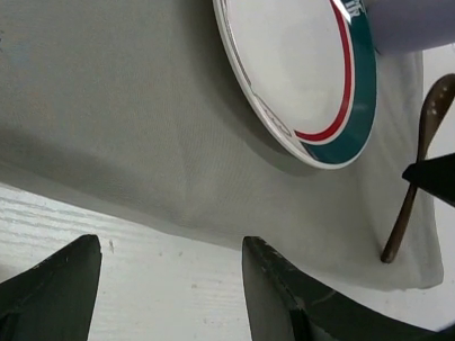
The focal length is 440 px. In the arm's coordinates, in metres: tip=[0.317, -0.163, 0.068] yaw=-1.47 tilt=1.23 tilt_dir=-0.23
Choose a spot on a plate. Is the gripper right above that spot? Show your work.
Plate: pixel (290, 10)
Where the gripper would land: (83, 257)
Error right in the picture ≈ 0.146 m
Error up in the picture ≈ 0.183 m
Picture right, in the arm's axes = (cos(yaw), sin(yaw)) = (cos(-1.47), sin(-1.47)) = (0.101, -0.995)
Picture up, in the arm's axes = (-sin(yaw), cos(yaw)) = (0.995, 0.101)
Move = error right · picture right + error up · picture up = 0.146 · (0.101, -0.995) + 0.183 · (0.995, 0.101) = (0.197, -0.127) m
Target = tip + move = (0.317, -0.163) + (0.197, -0.127) = (0.514, -0.290) m
Length of the move = √(0.197² + (-0.127)²) = 0.234 m
Lined up (within 0.02 m)? 0.234 ≥ 0.02, so no
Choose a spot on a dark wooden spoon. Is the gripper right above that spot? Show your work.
Dark wooden spoon: pixel (433, 117)
Where the gripper would land: (83, 257)
Error right in the picture ≈ 0.288 m
Error up in the picture ≈ 0.127 m
Picture right, in the arm's axes = (cos(yaw), sin(yaw)) = (cos(-1.47), sin(-1.47)) = (0.101, -0.995)
Picture up, in the arm's axes = (-sin(yaw), cos(yaw)) = (0.995, 0.101)
Move = error right · picture right + error up · picture up = 0.288 · (0.101, -0.995) + 0.127 · (0.995, 0.101) = (0.155, -0.274) m
Target = tip + move = (0.317, -0.163) + (0.155, -0.274) = (0.472, -0.437) m
Length of the move = √(0.155² + (-0.274)²) = 0.315 m
Lined up (within 0.02 m)? 0.315 ≥ 0.02, so no
